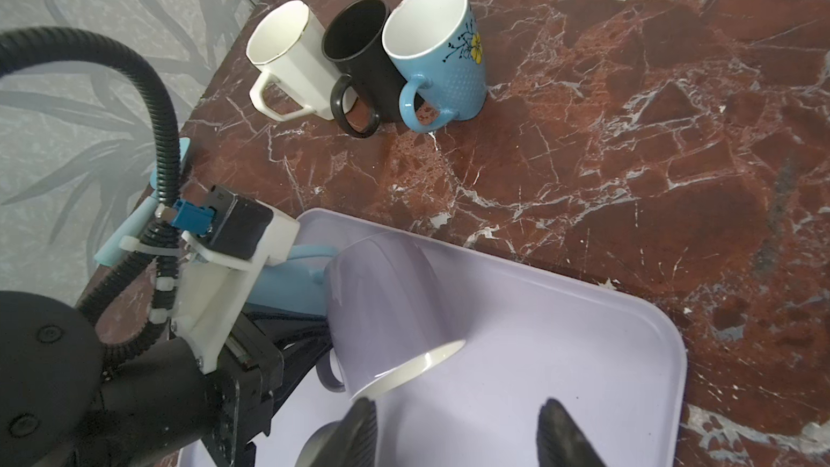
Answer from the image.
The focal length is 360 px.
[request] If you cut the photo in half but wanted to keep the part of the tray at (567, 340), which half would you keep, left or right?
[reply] right
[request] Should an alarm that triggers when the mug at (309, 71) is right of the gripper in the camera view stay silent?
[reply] yes
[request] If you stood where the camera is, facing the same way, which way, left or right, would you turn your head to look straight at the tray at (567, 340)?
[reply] right
